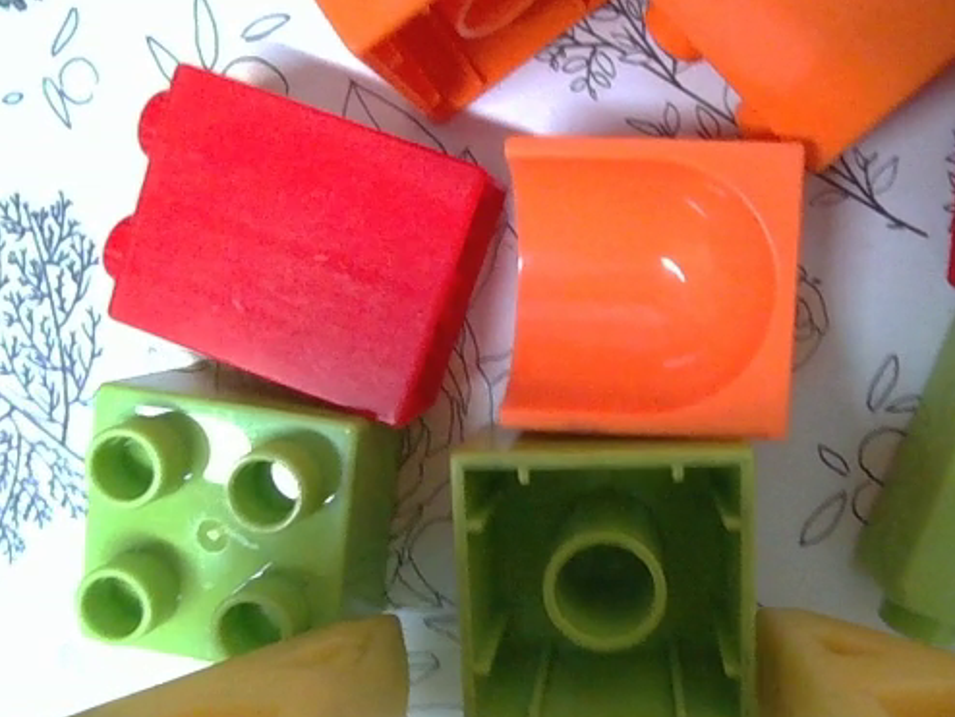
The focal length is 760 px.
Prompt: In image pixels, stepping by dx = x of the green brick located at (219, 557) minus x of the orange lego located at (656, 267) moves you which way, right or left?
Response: left

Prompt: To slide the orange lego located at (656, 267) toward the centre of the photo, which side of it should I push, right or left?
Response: right

